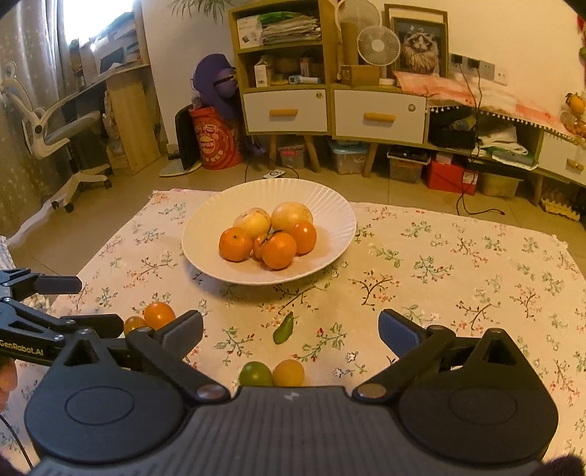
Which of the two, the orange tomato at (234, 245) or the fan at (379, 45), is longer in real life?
fan
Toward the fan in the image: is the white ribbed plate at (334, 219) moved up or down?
up
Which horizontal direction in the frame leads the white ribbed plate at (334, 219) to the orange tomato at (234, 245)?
left
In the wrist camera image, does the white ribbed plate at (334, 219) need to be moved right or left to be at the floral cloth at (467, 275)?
right
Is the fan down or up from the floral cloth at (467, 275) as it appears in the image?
up
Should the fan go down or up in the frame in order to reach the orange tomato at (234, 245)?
down
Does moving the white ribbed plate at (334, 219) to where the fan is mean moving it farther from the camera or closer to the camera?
farther
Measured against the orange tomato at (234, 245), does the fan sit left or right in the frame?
right
